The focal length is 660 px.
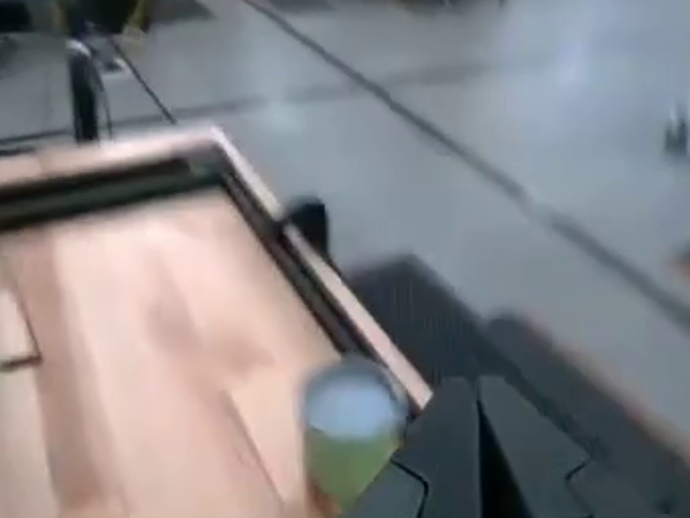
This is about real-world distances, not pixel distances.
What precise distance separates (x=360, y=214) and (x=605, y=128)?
160.0cm

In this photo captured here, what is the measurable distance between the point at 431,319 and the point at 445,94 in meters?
2.70

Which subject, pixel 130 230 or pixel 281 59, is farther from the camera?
pixel 281 59

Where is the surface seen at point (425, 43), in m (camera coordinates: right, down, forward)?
(0.519, -1.361, 4.249)

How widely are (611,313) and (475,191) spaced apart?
0.87m

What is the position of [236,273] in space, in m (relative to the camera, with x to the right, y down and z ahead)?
(-0.107, 0.015, 0.672)

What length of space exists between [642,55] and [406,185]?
2291 mm

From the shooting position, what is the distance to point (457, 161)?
9.657 feet

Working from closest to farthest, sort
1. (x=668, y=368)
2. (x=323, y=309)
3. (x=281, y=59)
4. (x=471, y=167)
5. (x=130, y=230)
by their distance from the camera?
(x=323, y=309)
(x=130, y=230)
(x=668, y=368)
(x=471, y=167)
(x=281, y=59)

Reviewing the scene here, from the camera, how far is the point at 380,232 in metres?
2.43

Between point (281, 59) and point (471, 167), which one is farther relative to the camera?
point (281, 59)

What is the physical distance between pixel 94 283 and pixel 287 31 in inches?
157.95

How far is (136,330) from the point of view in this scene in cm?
59.3

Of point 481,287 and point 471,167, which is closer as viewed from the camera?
point 481,287

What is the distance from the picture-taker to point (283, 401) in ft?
1.73

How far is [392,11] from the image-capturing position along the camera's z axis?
4.84m

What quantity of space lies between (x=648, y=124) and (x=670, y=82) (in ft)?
1.95

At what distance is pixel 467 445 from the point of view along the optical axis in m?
0.08

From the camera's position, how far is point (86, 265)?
26.53 inches

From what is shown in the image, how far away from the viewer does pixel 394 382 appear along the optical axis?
427 millimetres

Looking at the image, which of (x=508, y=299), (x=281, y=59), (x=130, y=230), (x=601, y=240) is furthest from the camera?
(x=281, y=59)

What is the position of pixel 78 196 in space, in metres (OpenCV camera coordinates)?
(-0.293, -0.068, 0.762)

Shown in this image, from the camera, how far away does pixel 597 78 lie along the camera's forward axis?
12.693 feet
